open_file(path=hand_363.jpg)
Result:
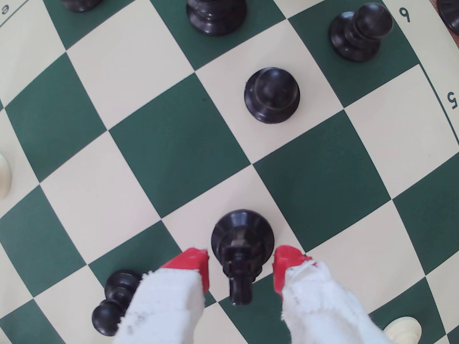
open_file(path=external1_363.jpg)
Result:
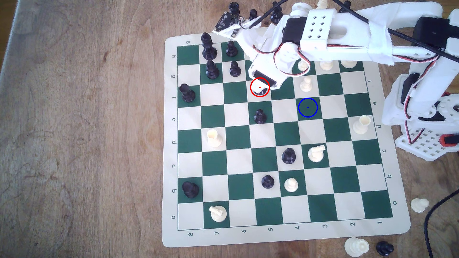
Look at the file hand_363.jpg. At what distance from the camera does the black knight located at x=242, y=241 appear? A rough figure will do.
11cm, roughly.

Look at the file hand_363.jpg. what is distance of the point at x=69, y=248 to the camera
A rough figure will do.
14cm from the camera.

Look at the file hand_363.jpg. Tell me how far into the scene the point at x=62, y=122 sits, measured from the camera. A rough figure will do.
It's about 14cm away.

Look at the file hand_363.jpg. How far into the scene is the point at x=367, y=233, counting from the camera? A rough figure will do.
I'd say 13cm.

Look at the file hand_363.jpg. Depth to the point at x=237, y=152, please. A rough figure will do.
Looks like 13cm.

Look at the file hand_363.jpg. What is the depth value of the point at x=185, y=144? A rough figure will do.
Approximately 13cm.

